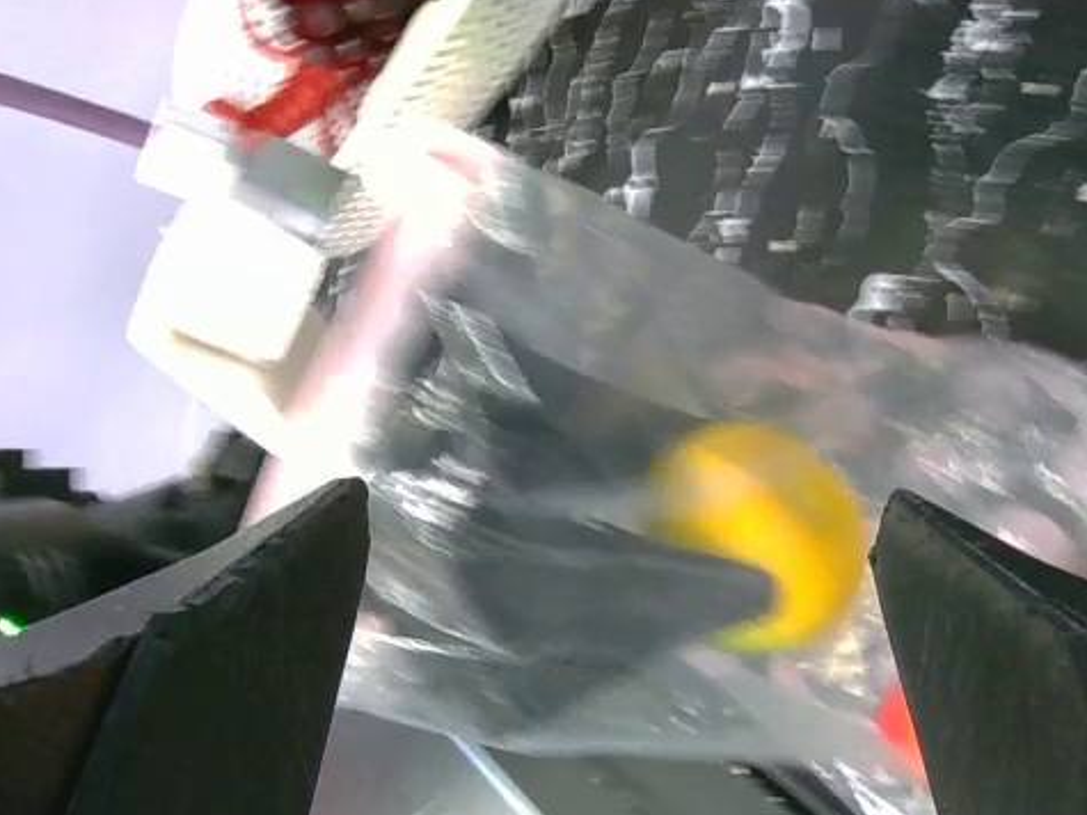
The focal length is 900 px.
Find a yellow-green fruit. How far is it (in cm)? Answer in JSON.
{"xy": [763, 534], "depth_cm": 25.3}
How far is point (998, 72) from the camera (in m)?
0.356
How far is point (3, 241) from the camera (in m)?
0.677
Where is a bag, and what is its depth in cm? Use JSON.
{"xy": [568, 353], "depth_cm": 20.0}
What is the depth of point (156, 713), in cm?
8.3
